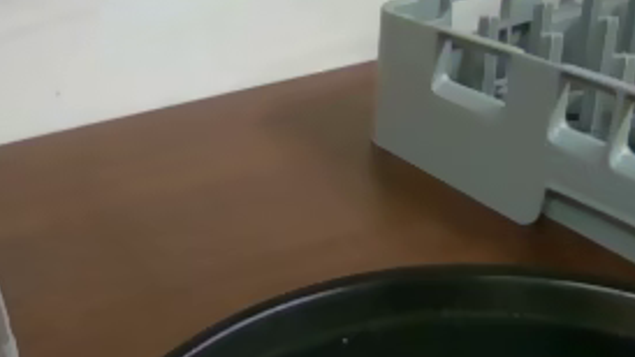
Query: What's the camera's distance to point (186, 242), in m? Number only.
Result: 0.463
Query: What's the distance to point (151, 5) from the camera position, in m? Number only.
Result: 0.611
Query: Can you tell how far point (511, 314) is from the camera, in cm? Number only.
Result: 38.9
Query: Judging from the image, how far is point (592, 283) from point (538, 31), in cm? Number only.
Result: 30.1
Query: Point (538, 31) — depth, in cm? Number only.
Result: 63.0
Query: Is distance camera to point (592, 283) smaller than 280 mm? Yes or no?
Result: no
